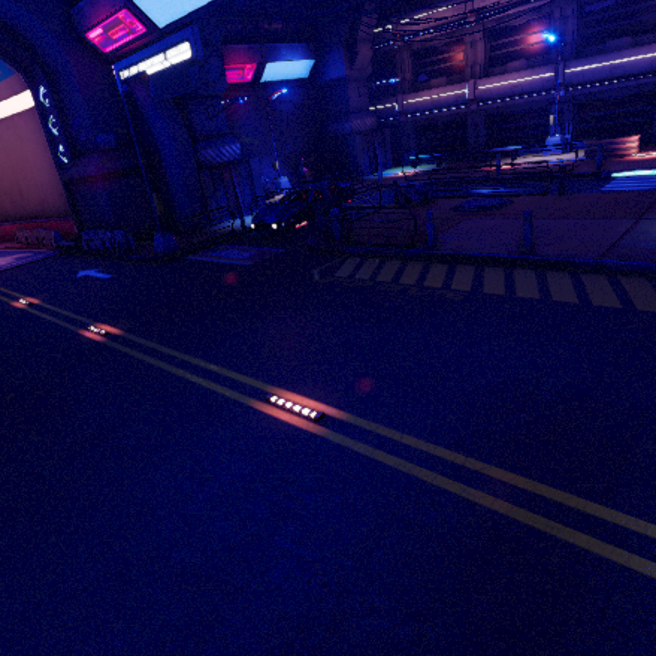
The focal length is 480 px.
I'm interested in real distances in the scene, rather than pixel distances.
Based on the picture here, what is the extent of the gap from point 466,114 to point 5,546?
33.3 metres

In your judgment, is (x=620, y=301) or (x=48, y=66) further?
(x=48, y=66)

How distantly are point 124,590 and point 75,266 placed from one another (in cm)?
1954

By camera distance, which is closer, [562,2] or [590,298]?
[590,298]

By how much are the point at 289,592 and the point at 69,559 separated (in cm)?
272

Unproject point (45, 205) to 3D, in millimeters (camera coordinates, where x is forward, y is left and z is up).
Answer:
(29394, 18332, 7934)

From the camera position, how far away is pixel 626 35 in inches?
1010

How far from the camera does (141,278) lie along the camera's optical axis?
17149 mm

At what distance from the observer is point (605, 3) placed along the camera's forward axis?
2563cm

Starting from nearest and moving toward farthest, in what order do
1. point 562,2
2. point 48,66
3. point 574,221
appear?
1. point 574,221
2. point 48,66
3. point 562,2

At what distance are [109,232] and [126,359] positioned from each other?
1425cm

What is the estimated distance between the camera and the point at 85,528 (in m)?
5.81

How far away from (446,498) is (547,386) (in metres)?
2.86

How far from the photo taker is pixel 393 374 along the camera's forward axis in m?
8.36

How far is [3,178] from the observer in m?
30.5

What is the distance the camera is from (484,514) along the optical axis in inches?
211

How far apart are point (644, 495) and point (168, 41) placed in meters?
16.7

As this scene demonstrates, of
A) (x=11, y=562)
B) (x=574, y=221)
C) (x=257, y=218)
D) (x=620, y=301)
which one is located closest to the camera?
(x=11, y=562)

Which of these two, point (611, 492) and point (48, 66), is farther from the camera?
point (48, 66)

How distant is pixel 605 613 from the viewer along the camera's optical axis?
426cm

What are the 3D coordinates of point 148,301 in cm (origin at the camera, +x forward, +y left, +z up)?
(1441, 561, 84)

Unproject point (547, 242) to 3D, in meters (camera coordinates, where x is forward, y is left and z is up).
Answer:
(13.33, -5.80, 2.29)

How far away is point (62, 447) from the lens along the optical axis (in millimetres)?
7546
